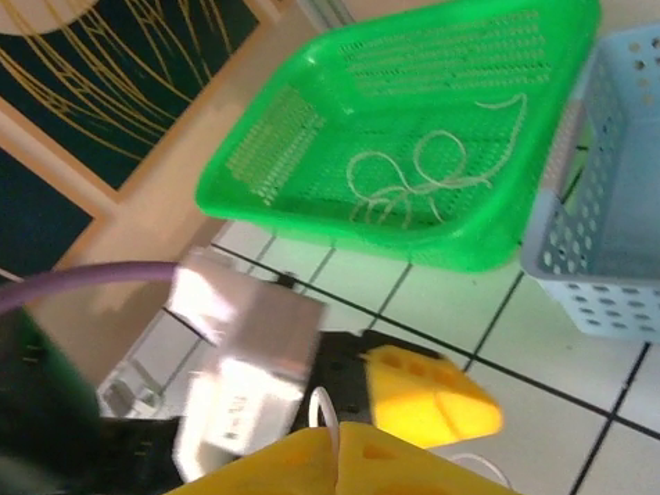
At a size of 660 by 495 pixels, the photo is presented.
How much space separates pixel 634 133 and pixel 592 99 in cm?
7.1

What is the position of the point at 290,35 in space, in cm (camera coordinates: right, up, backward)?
(-5.8, 30.8, -79.7)

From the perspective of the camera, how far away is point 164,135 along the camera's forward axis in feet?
2.339

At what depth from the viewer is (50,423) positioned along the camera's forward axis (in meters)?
0.180

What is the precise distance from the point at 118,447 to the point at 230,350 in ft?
0.327

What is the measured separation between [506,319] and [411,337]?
0.077m

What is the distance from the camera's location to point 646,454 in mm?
301

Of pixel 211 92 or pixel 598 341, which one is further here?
pixel 211 92

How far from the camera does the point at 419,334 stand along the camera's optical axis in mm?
435

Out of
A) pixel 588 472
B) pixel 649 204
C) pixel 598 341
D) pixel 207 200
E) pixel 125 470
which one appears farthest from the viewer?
pixel 207 200

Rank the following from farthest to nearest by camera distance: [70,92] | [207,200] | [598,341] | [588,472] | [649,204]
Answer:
1. [70,92]
2. [207,200]
3. [649,204]
4. [598,341]
5. [588,472]

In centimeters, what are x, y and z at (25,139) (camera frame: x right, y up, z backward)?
(-34.5, 12.3, -61.3)

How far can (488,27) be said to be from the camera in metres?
0.495

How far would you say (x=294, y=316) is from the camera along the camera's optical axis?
0.548ft

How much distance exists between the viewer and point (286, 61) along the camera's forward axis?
2.127 feet

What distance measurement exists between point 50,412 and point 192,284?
0.212ft

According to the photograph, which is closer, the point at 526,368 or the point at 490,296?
the point at 526,368

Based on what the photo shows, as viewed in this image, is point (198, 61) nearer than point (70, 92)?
No

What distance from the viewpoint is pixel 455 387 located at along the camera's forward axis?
23.8cm

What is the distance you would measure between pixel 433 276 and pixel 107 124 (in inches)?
17.68

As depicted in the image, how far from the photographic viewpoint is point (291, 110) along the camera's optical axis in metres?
0.656

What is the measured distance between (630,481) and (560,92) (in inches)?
9.60

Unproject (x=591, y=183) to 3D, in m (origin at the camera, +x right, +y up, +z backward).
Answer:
(0.180, 0.044, -0.378)
